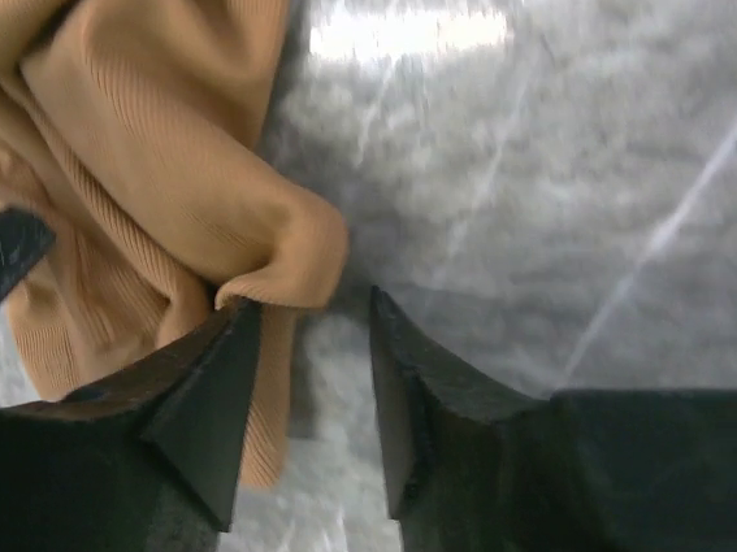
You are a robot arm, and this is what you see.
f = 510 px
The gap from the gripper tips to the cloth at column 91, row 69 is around 8.5 centimetres.
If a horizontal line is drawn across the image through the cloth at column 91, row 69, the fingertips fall below it.
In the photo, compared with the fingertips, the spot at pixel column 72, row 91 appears higher.
